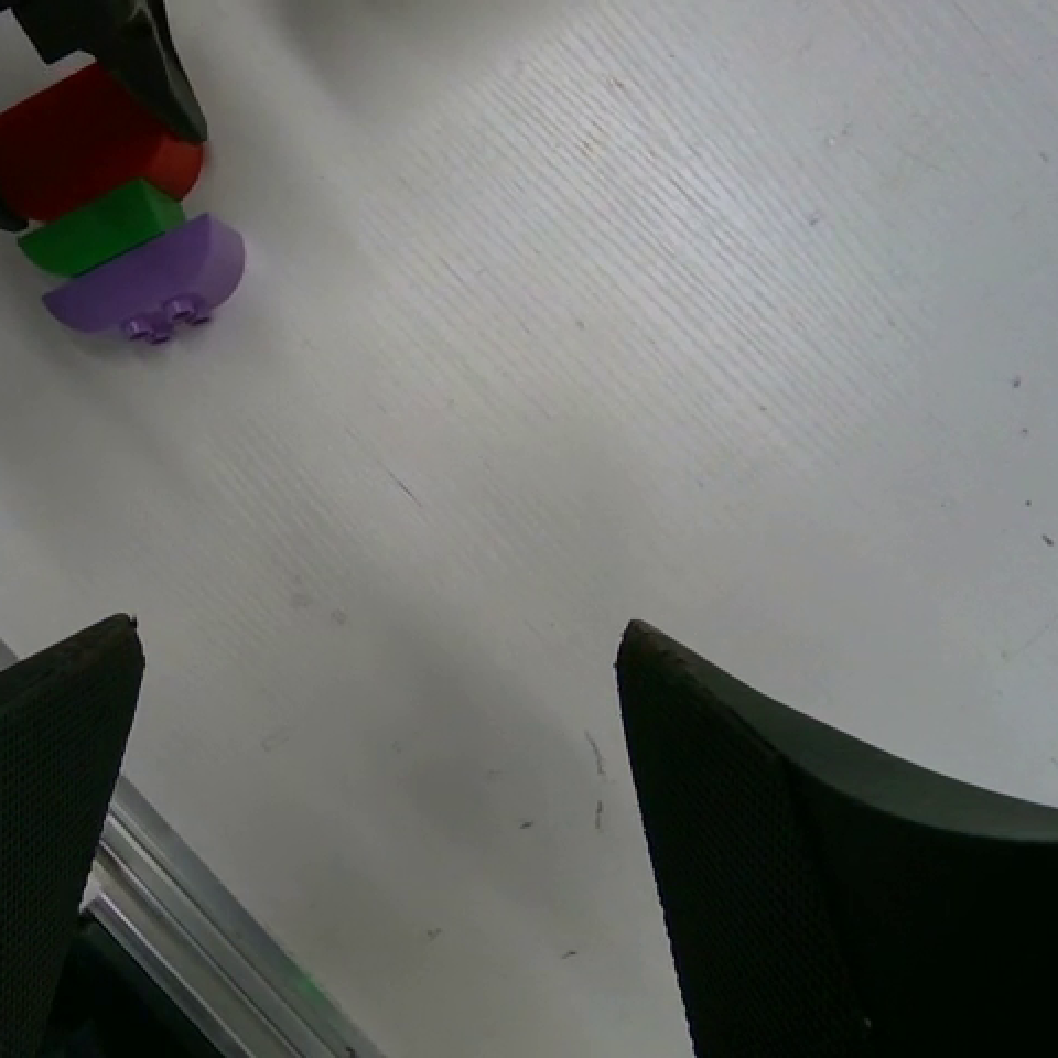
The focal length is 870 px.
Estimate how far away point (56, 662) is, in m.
0.121
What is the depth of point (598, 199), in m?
0.284
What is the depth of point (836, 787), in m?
0.078
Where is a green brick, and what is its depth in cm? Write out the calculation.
Location: (135, 210)
Edge pixels: (36, 263), (168, 197)
Apparent size = √((168 − 36)² + (263 − 197)²) = 148 px
Real size ≈ 4.9 cm
Distance = focal length × real size / apparent size = 870 × 4.9 / 148 = 28.8 cm
